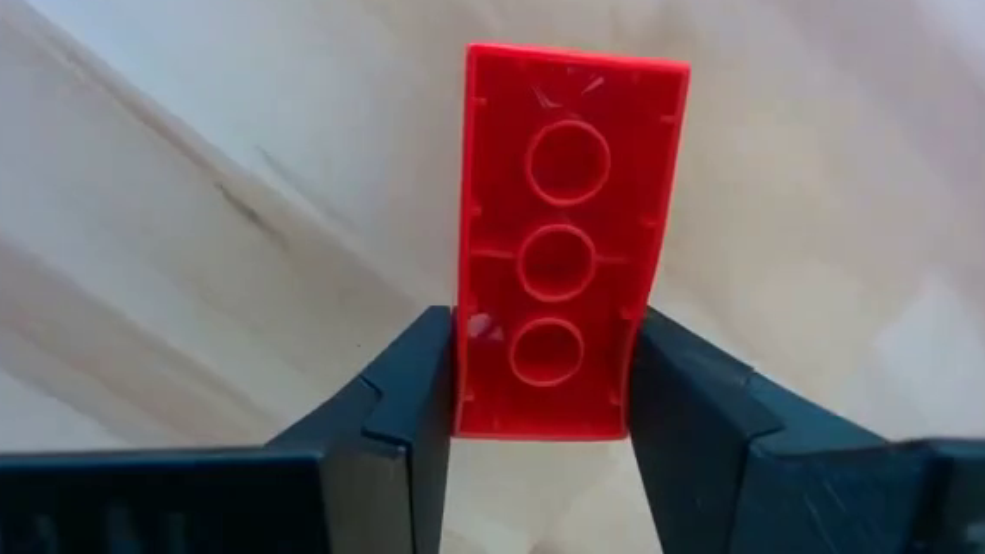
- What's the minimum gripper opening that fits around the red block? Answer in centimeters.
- about 3.1 centimetres
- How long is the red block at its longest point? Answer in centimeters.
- about 6.2 centimetres
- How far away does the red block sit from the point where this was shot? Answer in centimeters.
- about 8.2 centimetres
